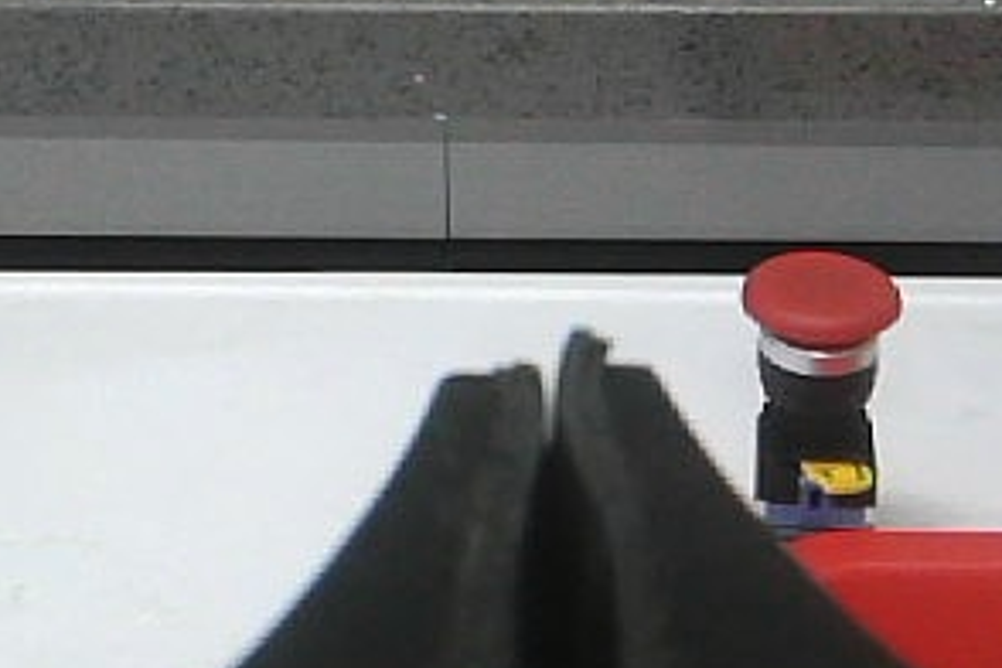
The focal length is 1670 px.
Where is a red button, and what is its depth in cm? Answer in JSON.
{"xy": [819, 301], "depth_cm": 39.8}
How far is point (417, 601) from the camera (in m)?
0.087
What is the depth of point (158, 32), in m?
0.542
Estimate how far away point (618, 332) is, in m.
0.537
